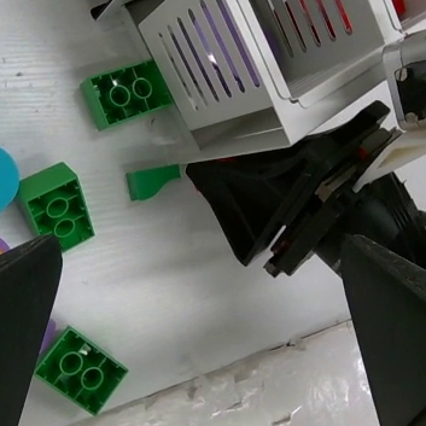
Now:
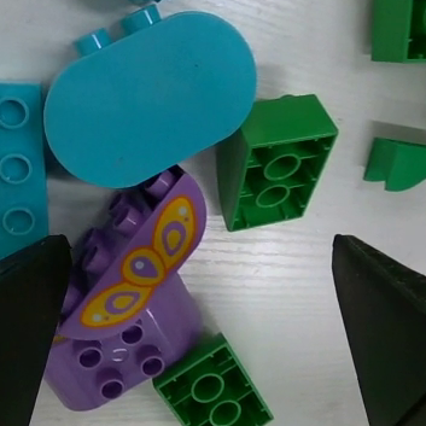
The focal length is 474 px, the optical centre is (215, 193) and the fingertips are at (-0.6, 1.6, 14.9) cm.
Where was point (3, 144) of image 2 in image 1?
out of view
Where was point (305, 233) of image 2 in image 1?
[106, 245]
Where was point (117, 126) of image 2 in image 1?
out of view
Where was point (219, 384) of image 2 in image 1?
[78, 358]
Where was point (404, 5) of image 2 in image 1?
[95, 97]
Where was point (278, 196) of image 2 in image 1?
[69, 226]
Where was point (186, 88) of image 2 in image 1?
out of view
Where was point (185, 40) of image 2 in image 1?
out of view
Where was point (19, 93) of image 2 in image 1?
out of view
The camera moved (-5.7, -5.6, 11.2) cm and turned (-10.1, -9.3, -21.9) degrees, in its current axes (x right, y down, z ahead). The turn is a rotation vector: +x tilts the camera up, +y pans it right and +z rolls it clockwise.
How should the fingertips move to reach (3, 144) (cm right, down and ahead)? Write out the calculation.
Same point in image 1: out of view, so can't triangulate
Estimated depth ≈ 13.5 cm
Right of the camera = (x - centre x) · depth / focal length = (3 - 215) · 13.5 / 474 = -6.0 cm
Down from the camera = (y - centre y) · depth / focal length = (144 - 193) · 13.5 / 474 = -1.4 cm
From the fingertips = (right, down, depth) - fingertips = (-6.0, -1.4, 13.5) - (-0.6, 1.6, 14.9) = (-5.4, -3.0, -1.4) cm
Between the fingers? no
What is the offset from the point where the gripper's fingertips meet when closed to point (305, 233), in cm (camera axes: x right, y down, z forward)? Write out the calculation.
Same point in image 1: (106, 245)
Lens distortion: small
Without the rotation = (106, 245) rotated by (10.1, 9.3, 21.9) degrees = (187, 134)
Disparity in x = 187 - 305 = -118 px
Pixels from centre = 187 - 215 = -28 px
Depth = (focal length · move right - pixels from centre · move ahead) / disparity = (474 · (-5.7) - (-28) · 11.2) / (-118) = (-2701.8 - (-313.6)) / (-118) = -2388.2 / (-118) = 20.2 cm
Right of the camera = (x - centre x) · depth / focal length = (305 - 215) · 20.2 / 474 = 3.8 cm
Down from the camera = (y - centre y) · depth / focal length = (233 - 193) · 20.2 / 474 = 1.7 cm
From the fingertips = (right, down, depth) - fingertips = (3.8, 1.7, 20.2) - (-0.6, 1.6, 14.9) = (4.4, 0.1, 5.3) cm
Between the fingers? no
